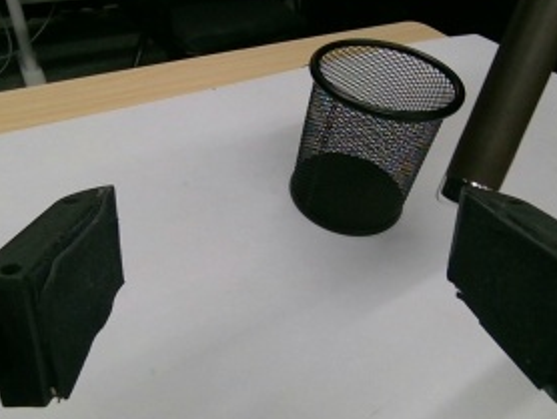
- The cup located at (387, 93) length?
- 12.5 centimeters
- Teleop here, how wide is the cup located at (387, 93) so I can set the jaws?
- 7.5 centimeters
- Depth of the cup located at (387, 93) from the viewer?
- 29.9 centimeters
